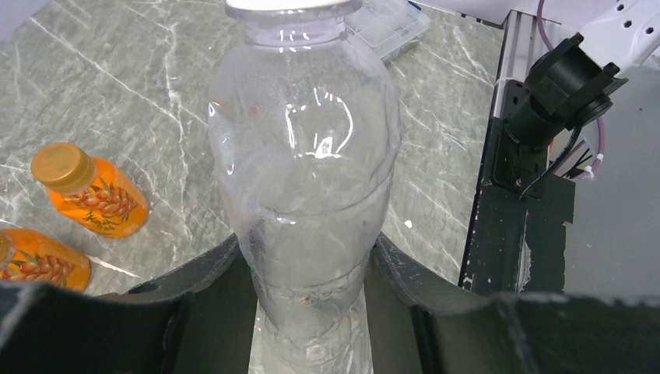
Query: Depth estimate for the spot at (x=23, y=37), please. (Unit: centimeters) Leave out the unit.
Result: 48.8
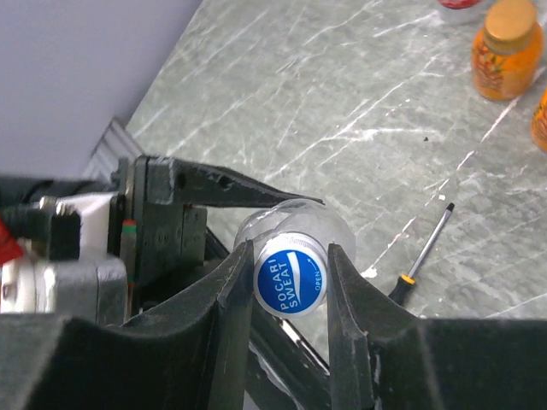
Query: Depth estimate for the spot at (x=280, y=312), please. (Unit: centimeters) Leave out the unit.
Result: 12.3
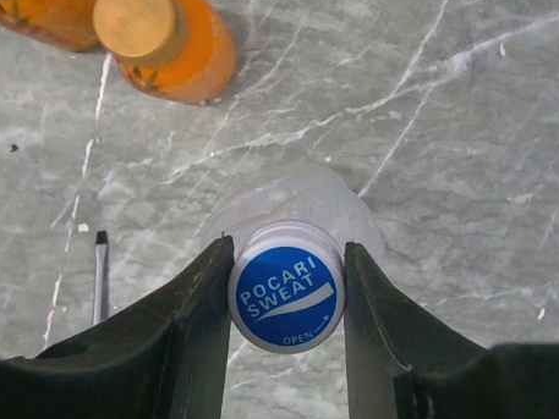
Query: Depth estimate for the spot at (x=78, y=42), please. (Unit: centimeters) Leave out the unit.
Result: 34.1
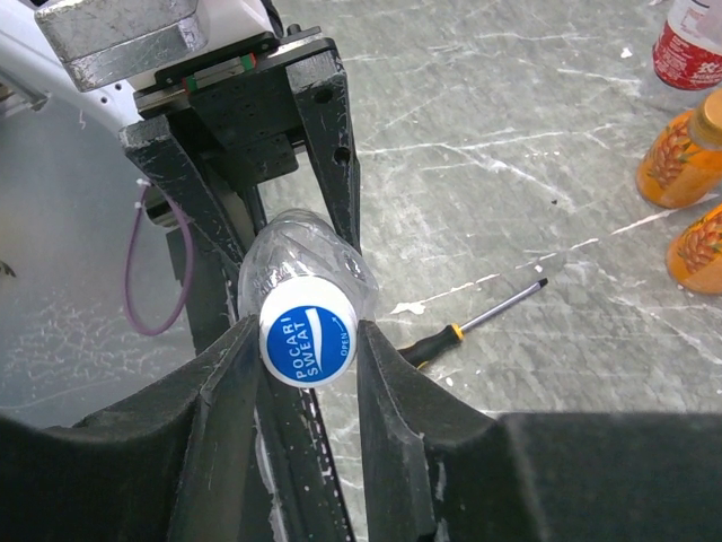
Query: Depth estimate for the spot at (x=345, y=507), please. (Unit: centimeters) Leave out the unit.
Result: 47.3
